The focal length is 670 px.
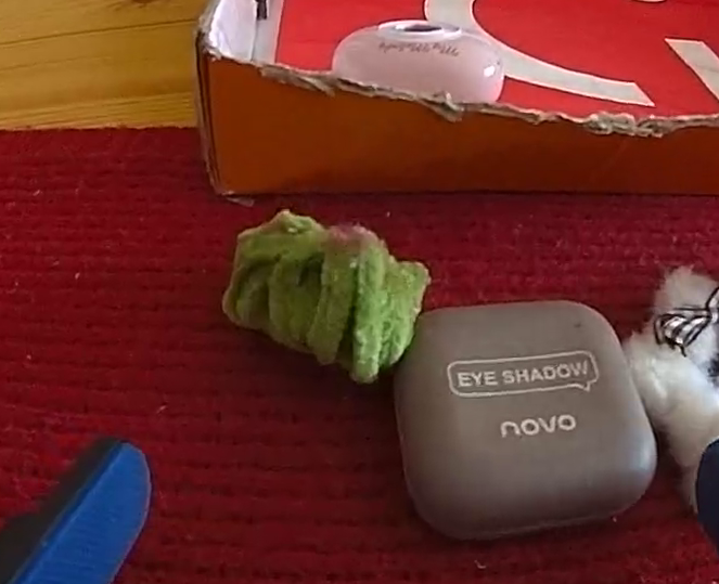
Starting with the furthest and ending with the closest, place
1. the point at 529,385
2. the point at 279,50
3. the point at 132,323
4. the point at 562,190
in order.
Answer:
the point at 279,50
the point at 562,190
the point at 132,323
the point at 529,385

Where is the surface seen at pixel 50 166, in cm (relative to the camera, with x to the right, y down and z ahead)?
(-9.8, -3.8, 19.1)

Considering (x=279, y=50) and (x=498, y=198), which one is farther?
(x=279, y=50)

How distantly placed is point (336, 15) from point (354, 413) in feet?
0.589

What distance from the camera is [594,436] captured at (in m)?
0.116

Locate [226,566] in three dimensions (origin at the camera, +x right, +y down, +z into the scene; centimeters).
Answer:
(-2.6, 5.2, 11.7)

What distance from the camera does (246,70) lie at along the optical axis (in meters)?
0.146

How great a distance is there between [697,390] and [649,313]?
0.117 ft

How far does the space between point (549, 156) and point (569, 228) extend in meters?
0.025

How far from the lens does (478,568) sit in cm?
11.7

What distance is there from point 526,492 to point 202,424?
6.8 centimetres

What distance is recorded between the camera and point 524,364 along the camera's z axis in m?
0.126

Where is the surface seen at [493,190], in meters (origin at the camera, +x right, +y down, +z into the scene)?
(0.038, -0.029, 0.185)

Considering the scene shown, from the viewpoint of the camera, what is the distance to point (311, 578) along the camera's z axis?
0.116m

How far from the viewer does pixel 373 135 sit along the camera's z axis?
156mm

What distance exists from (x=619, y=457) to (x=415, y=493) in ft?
0.126

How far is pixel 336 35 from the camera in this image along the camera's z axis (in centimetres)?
24.2

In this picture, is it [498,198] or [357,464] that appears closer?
[357,464]

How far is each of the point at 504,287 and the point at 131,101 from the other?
0.485 feet

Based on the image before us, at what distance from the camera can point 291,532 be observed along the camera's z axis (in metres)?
0.122

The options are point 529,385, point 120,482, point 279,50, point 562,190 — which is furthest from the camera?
point 279,50

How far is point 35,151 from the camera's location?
196 millimetres

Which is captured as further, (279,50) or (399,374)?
(279,50)
